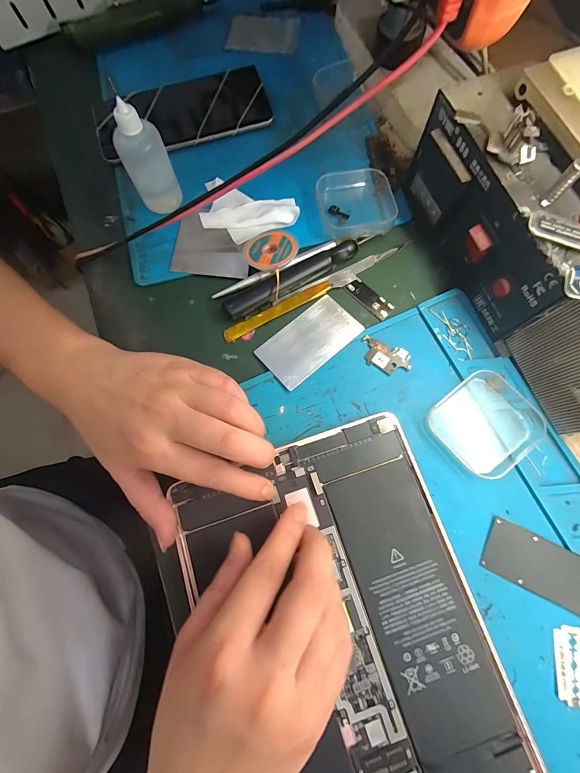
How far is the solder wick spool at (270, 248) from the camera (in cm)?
28.1
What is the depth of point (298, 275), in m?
0.273
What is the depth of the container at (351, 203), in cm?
29.3
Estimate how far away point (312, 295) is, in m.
0.280
